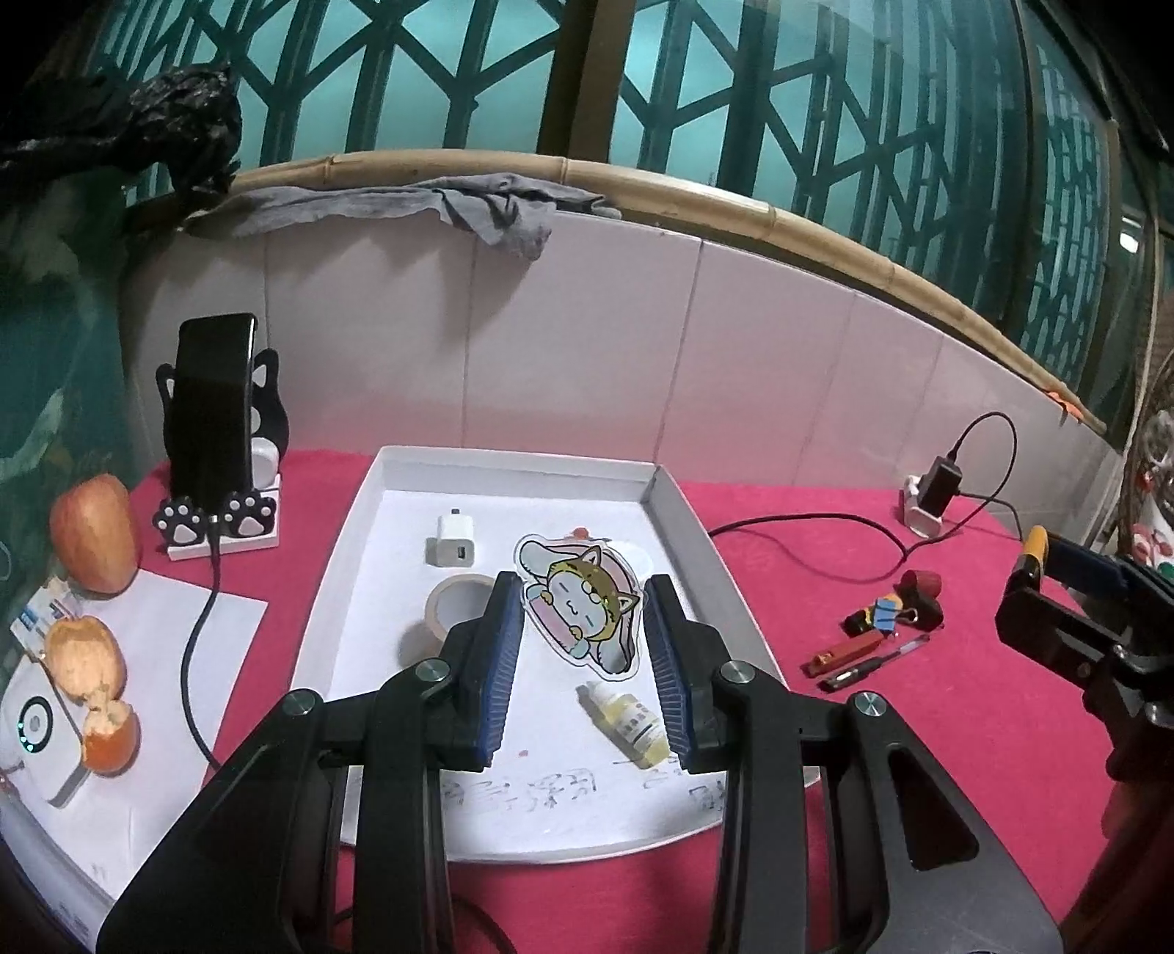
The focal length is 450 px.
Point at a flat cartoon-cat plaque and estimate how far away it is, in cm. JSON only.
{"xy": [579, 602], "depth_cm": 11.1}
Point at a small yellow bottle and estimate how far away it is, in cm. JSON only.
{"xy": [631, 723], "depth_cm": 20.8}
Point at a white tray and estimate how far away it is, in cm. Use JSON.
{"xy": [682, 514], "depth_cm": 36.2}
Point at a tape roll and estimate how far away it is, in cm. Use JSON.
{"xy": [458, 609], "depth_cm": 22.6}
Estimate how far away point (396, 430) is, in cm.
40.3
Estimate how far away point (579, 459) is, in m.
0.394
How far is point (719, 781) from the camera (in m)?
0.198
